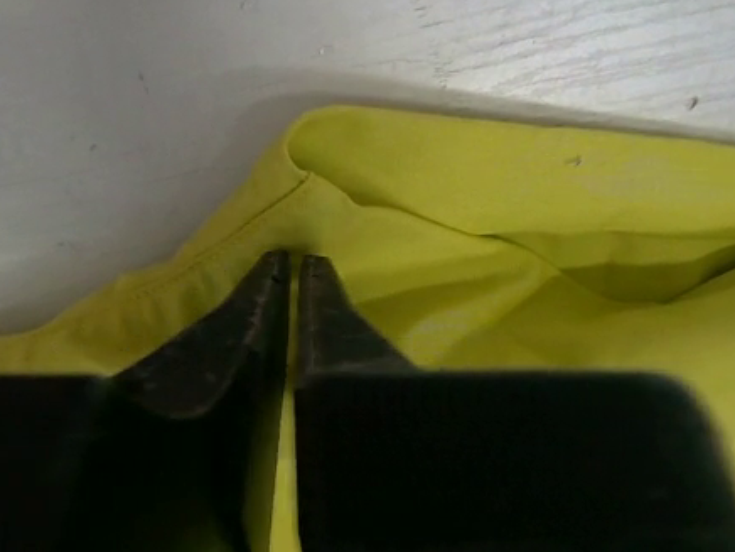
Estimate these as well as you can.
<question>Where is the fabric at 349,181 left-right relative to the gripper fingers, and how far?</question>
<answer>Maybe 1.2cm to the right.</answer>
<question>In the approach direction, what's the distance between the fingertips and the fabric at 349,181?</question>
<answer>Approx. 2.0cm.</answer>
